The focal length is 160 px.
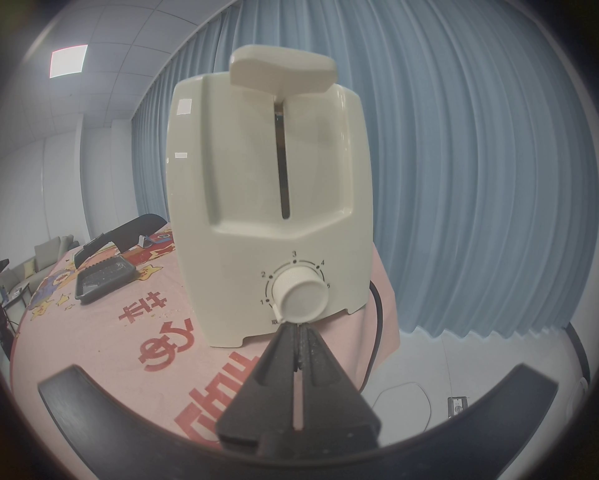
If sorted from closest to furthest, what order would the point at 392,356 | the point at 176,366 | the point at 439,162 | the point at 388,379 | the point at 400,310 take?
the point at 176,366 < the point at 439,162 < the point at 388,379 < the point at 392,356 < the point at 400,310

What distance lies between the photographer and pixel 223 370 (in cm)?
7.7

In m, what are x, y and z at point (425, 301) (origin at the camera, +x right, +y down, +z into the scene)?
(0.718, 0.351, 0.746)

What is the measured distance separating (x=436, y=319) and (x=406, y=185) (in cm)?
81.4

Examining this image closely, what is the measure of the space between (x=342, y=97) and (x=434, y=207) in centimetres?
78.9

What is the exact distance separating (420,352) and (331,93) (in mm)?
1183

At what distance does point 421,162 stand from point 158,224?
3.336 feet

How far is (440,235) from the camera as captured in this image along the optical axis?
621 mm

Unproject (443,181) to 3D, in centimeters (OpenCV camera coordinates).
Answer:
(63.2, -25.6, 54.1)

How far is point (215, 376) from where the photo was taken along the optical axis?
72 millimetres

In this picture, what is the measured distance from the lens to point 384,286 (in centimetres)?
26.4

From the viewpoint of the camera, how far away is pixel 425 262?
0.702m

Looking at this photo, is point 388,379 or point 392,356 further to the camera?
point 392,356

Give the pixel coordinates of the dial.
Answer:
(301, 299)

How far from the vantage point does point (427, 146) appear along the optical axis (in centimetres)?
53.5

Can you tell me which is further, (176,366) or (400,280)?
(400,280)

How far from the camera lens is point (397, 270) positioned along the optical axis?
2.627ft

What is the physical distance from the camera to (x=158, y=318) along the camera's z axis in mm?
111
